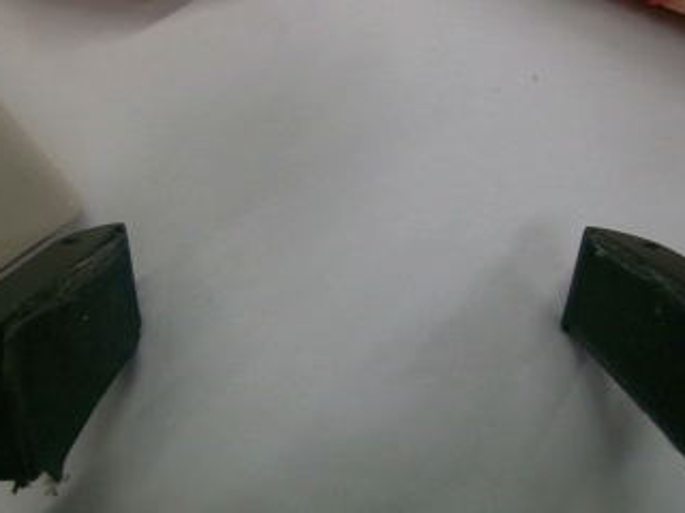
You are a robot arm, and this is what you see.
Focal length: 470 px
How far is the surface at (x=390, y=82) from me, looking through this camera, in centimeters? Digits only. 12.7
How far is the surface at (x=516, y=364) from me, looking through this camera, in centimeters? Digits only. 9.8
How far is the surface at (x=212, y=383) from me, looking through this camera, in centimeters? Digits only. 9.1
